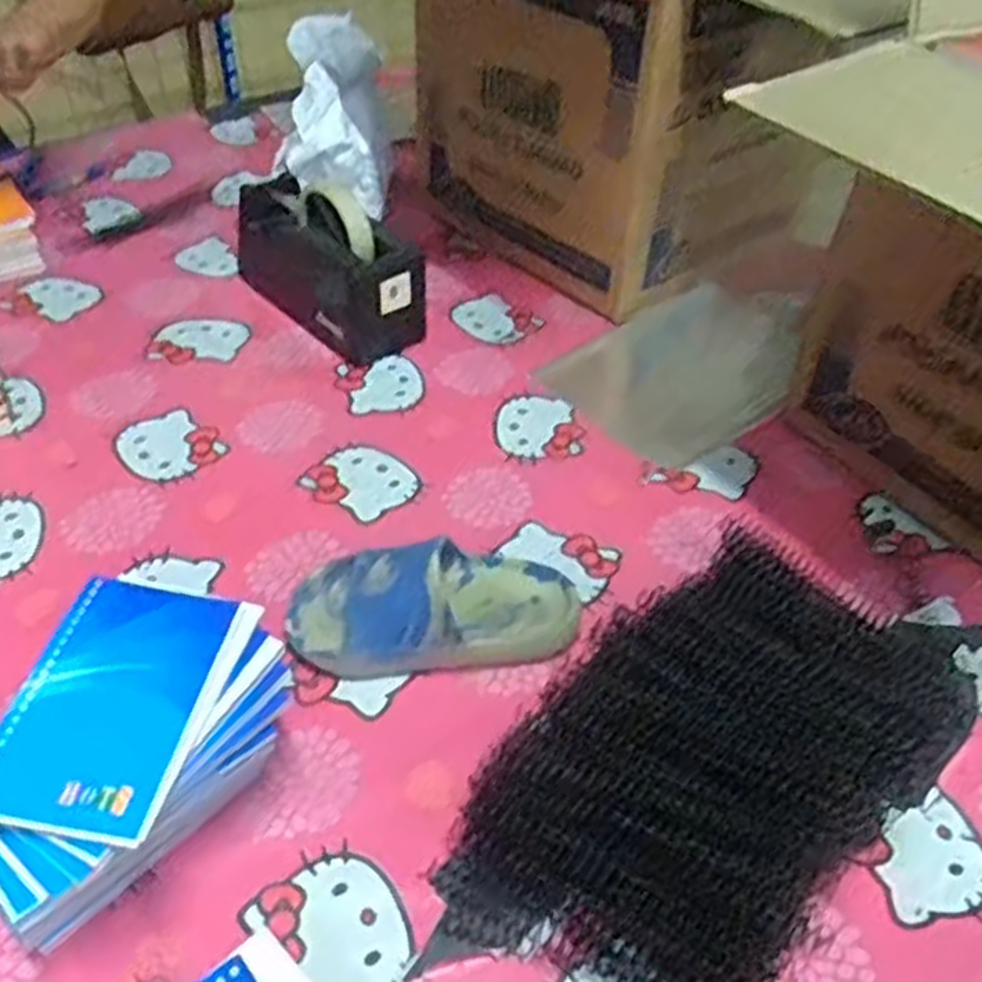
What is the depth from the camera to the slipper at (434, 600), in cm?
57.7
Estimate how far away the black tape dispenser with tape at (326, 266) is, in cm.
83.8
